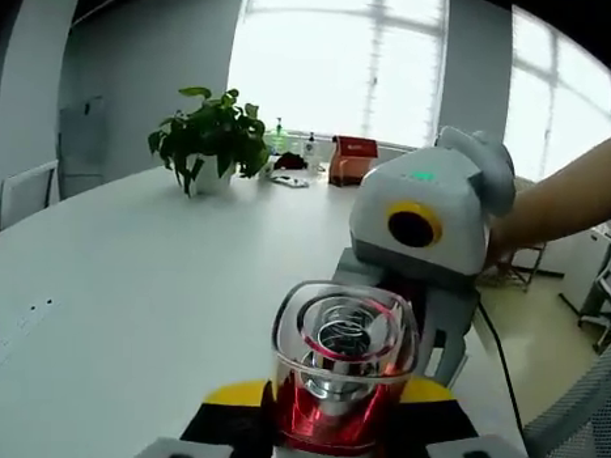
Q: Can you tell how far point [346, 211] is from the camera, in m?
A: 0.761
Q: Work out how far point [544, 257] is from the camera's viewpoint. Use m.
A: 2.075
Q: How far away does point [520, 284] sit from the point where this was shot, in m?
A: 1.980
Q: how far apart point [346, 211] and point [441, 236]
Use m.
A: 0.646
Q: camera to point [441, 236] distance pls
Use m.
A: 0.118
Q: From the camera, how far is point [518, 321], in m?
A: 1.503
Q: How much more distant from the viewpoint is point [152, 428] than point [319, 374], in m?
A: 0.083
